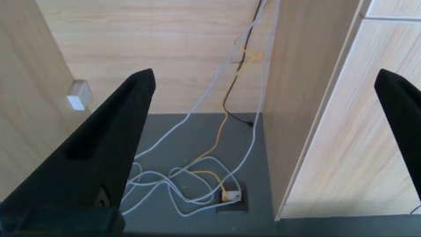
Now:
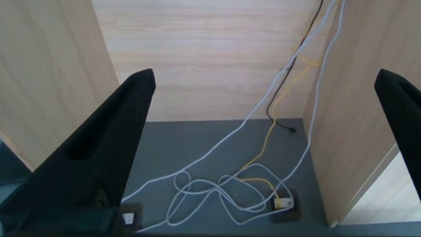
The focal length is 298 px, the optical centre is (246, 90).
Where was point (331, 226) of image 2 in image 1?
[276, 219]
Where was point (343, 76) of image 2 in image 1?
[282, 69]
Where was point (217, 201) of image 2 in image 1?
[164, 192]
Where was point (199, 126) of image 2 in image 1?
[157, 119]
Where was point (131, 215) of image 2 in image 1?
hidden
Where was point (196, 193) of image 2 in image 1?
[145, 184]
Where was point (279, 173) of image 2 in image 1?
[229, 166]
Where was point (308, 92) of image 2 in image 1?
[264, 86]
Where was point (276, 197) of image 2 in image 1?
[223, 189]
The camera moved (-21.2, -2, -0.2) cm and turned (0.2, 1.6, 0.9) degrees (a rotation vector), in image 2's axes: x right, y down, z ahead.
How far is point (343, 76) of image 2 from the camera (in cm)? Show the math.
Match in image 1: (282, 69)
Lens distortion: small
Without the rotation = (282, 69) rotated by (-0.2, -1.6, -0.9) degrees = (273, 70)
Parallax in x = 273 - 343 = -70 px
Pixels from centre = 273 - 246 = 27 px
Depth = (focal length * move right - pixels from centre * move ahead) / parallax = (298 * (-21.2) - 27 * (-0.2)) / (-70) = (-6317.6 - (-5.4)) / (-70) = -6312.2 / (-70) = 90.2 cm
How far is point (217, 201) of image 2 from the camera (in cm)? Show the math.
Match in image 1: (164, 192)
Lens distortion: small
Without the rotation = (164, 192) rotated by (-0.2, -1.6, -0.9) degrees = (157, 195)
Parallax in x = 157 - 217 = -60 px
Pixels from centre = 157 - 246 = -89 px
Depth = (focal length * move right - pixels from centre * move ahead) / parallax = (298 * (-21.2) - (-89) * (-0.2)) / (-60) = (-6317.6 - 17.8) / (-60) = -6335.4 / (-60) = 105.6 cm
